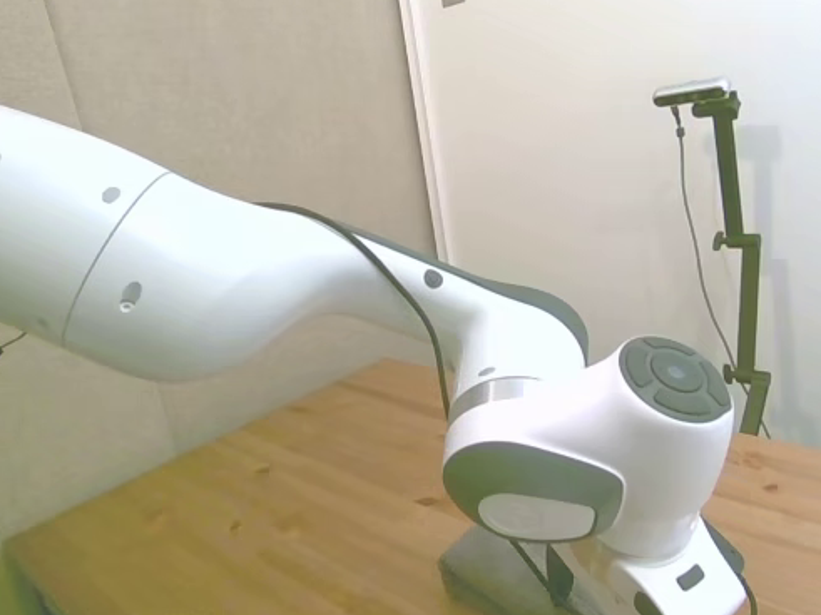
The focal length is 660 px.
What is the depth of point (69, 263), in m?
0.307
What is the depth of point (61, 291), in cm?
31.0
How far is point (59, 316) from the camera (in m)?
0.317
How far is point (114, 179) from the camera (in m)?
0.323
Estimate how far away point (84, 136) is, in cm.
33.6
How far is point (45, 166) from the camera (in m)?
0.310
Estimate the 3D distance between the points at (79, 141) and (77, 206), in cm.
4.2
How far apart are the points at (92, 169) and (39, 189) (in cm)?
2.5
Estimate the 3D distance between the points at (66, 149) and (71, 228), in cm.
4.3
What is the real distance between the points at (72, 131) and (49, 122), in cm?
1.1
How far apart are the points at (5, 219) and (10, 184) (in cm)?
1.6
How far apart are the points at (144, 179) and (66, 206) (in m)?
0.038
